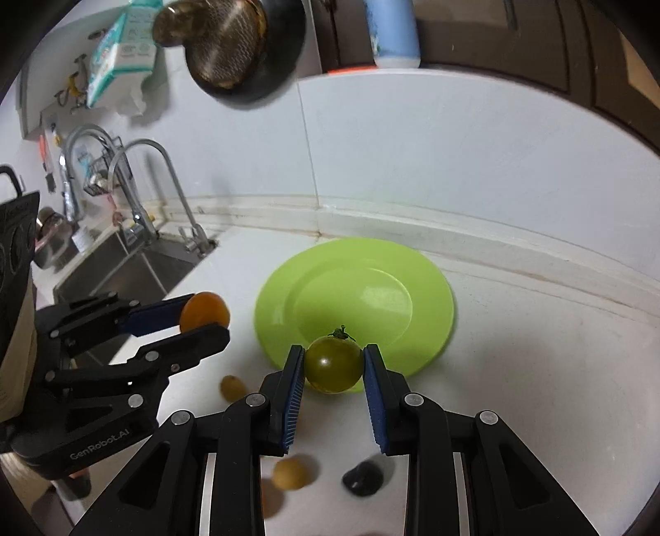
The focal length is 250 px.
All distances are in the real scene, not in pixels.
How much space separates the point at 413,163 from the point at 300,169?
0.166 metres

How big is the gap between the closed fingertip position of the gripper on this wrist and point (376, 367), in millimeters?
39

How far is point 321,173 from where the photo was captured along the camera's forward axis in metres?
0.344

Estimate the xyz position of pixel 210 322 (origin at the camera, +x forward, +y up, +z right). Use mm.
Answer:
(135, -23, -72)

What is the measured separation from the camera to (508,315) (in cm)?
24.3

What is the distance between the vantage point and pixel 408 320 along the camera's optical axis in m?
0.250

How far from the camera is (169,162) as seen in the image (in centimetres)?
32.0

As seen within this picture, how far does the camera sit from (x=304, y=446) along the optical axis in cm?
17.8

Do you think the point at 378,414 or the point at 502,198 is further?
the point at 502,198

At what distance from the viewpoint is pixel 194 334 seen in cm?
11.4

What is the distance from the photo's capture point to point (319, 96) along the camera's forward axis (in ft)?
0.852

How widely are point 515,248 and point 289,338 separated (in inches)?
11.89

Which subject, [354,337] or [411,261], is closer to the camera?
[354,337]

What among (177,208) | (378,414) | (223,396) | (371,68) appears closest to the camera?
(378,414)

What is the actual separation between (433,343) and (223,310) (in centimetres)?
17.8

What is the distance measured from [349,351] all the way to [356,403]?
12.3cm

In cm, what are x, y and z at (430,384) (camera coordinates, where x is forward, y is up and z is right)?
(20.5, -9.1, 8.8)

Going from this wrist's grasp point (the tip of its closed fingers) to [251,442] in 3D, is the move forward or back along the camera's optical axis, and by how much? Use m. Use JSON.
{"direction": "back", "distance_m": 0.074}

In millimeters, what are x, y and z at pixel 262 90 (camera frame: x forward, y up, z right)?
(263, 262, -97)

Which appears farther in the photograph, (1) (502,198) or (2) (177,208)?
(2) (177,208)

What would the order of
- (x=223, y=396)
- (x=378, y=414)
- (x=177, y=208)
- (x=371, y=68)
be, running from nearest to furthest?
(x=378, y=414) < (x=223, y=396) < (x=371, y=68) < (x=177, y=208)

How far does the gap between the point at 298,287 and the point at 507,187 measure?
0.289 meters

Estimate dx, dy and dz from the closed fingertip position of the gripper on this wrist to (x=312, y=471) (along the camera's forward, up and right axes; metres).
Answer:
(0.032, -0.113, -0.018)

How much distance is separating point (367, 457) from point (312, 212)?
13.22 inches

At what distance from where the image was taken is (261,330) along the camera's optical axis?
0.253 meters

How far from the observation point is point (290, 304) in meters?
0.289

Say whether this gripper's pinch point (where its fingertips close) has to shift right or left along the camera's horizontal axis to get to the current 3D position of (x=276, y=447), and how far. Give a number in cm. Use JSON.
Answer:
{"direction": "left", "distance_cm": 1.7}
